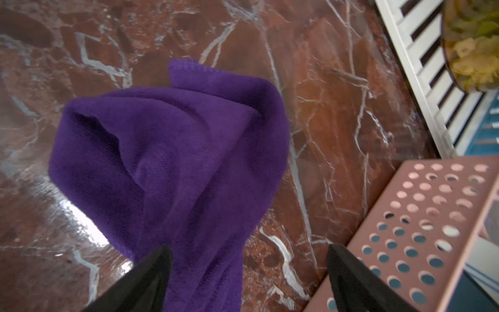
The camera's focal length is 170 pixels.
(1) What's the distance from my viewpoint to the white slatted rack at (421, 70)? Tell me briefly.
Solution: Roughly 218 mm from the viewpoint.
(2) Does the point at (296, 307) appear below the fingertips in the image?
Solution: Yes.
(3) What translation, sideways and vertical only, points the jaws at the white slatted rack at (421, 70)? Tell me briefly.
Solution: You'd go 216 mm right and 78 mm up.
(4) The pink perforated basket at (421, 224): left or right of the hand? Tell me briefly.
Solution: Right for the pink perforated basket at (421, 224).
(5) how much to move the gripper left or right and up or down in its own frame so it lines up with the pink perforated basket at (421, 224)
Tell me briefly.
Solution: Go 159 mm right and 37 mm down.
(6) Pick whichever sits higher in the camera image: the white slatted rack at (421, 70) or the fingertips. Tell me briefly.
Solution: The white slatted rack at (421, 70) is higher in the camera image.
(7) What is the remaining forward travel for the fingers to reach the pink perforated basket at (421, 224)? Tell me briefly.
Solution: I'd say 54 mm.
